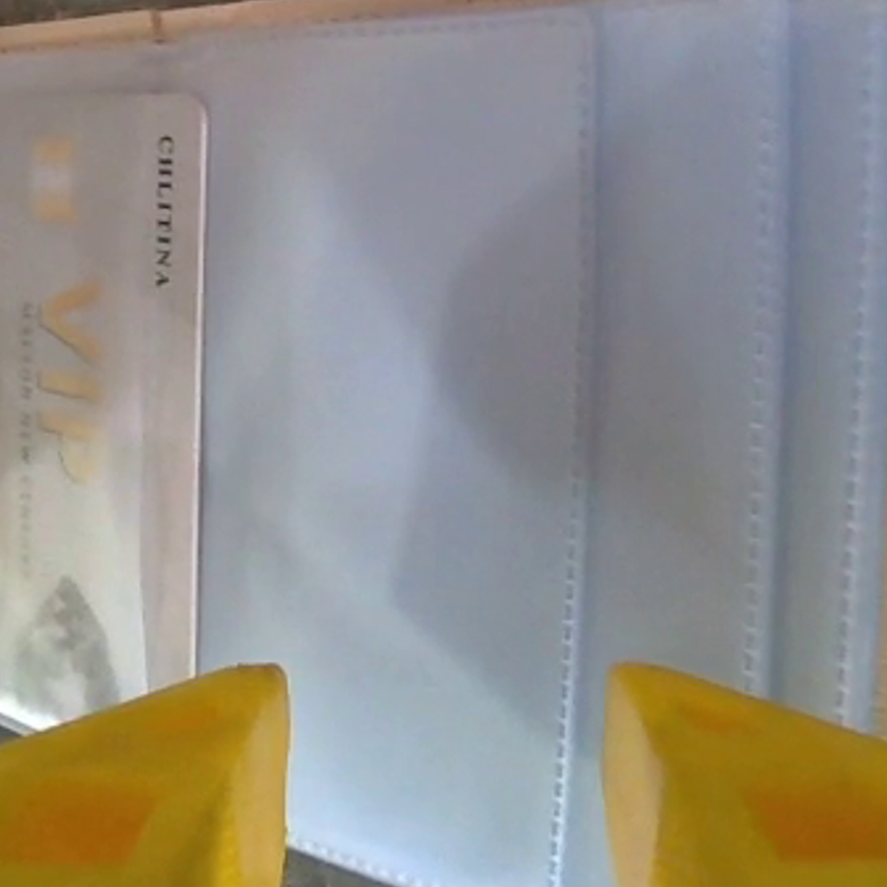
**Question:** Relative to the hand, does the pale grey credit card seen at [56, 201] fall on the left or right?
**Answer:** left

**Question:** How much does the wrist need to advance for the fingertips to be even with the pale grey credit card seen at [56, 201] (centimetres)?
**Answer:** about 6.2 centimetres

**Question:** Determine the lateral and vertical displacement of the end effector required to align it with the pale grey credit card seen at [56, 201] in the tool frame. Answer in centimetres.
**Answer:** left by 5.2 centimetres, up by 2.8 centimetres

